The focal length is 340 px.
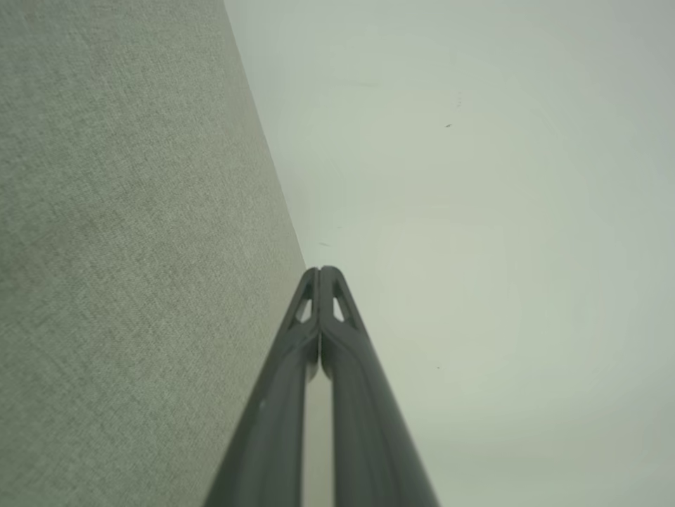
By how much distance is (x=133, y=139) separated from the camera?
0.670 ft

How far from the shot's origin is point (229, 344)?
27.0 centimetres

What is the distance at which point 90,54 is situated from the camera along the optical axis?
182mm

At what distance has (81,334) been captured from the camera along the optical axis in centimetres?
15.1

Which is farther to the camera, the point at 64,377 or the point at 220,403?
the point at 220,403

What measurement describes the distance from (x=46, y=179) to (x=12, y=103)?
0.03 metres

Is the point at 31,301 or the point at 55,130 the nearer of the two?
the point at 31,301

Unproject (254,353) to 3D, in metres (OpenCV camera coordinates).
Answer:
(-0.076, 0.091, 0.305)

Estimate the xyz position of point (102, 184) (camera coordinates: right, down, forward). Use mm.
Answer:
(-126, -37, 175)

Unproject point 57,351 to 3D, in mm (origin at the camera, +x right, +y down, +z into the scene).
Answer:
(-123, 43, 138)

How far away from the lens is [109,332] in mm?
165

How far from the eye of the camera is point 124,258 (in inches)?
7.16

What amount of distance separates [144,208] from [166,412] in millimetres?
125

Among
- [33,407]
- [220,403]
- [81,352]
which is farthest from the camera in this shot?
[220,403]

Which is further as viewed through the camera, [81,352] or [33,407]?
[81,352]

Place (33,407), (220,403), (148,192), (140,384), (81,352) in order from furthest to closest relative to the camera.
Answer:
(220,403) → (148,192) → (140,384) → (81,352) → (33,407)

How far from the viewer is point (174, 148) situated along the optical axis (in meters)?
0.24

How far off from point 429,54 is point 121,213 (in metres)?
0.41

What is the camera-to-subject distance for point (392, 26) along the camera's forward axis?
431mm

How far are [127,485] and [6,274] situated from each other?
0.12 metres

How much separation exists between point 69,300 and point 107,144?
0.09 metres

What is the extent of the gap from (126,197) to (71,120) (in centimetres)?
4.6

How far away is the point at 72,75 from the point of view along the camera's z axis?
0.17 meters
